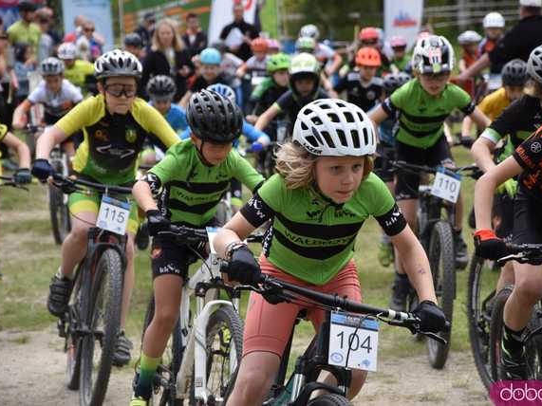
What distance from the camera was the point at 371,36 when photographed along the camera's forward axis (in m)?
16.3

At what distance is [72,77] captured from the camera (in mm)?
16924

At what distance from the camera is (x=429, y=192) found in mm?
8298

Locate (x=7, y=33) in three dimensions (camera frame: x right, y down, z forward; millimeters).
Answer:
(-4756, -3054, 19637)

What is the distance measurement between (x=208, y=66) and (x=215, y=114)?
809cm

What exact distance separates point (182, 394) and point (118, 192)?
1.79 m

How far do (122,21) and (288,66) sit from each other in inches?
484

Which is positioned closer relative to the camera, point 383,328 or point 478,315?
point 478,315

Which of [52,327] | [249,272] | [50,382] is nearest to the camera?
[249,272]

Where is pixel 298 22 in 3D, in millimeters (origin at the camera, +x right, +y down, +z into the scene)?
(1041, -6840, 41151)

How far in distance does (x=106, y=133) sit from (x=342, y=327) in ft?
12.5

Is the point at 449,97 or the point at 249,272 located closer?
the point at 249,272

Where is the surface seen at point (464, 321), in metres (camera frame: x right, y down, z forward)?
(1.62, 0.99, 9.09)

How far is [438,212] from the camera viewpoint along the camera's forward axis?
27.3 ft

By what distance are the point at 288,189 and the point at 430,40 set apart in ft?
13.2

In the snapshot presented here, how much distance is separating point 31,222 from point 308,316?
10.7 m

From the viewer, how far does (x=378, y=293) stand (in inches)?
399

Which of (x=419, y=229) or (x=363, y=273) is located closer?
(x=419, y=229)

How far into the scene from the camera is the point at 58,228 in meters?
13.0

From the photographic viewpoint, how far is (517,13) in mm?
32396

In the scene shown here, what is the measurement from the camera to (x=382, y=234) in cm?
1194

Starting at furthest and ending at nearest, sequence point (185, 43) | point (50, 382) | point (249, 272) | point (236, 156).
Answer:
point (185, 43)
point (50, 382)
point (236, 156)
point (249, 272)

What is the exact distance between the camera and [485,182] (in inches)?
216
